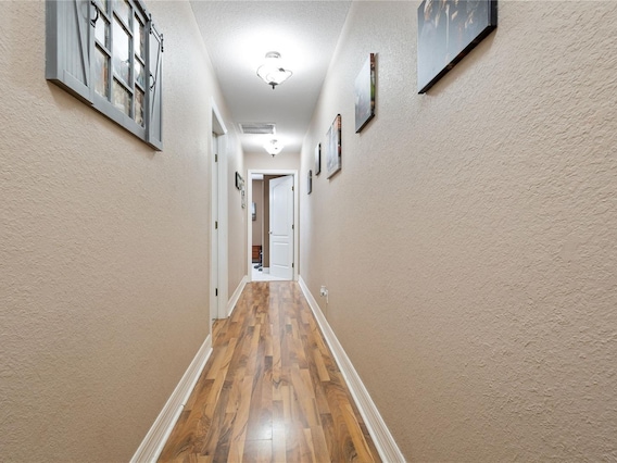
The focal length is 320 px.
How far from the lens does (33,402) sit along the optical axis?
2.36ft

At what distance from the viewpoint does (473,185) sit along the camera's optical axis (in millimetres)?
815

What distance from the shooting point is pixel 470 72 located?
32.4 inches

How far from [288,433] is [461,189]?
1.45m

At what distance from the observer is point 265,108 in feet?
12.8

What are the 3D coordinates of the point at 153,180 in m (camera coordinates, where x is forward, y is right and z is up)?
(1.48, -0.72, 0.23)

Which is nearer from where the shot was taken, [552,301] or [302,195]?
[552,301]

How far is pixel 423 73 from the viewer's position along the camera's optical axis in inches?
41.4

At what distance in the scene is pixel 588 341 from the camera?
512 mm

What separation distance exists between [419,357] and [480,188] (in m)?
0.65

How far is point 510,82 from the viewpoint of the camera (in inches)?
26.9

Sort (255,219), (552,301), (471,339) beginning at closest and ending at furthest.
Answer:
(552,301) → (471,339) → (255,219)

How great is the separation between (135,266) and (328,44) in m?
2.27

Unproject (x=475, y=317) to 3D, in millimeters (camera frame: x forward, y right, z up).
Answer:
(809, 428, -221)

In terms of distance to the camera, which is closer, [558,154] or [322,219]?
[558,154]

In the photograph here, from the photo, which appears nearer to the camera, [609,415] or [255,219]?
[609,415]

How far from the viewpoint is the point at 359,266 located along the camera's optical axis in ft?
6.44

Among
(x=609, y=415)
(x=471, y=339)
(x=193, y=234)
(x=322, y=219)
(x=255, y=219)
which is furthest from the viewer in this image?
(x=255, y=219)

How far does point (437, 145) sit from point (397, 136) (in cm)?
37

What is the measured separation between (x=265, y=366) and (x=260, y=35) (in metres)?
2.51

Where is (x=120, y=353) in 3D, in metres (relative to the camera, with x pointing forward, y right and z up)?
(1.13, -0.67, -0.44)

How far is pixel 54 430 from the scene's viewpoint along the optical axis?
78 cm

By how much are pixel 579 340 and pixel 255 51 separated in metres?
2.85
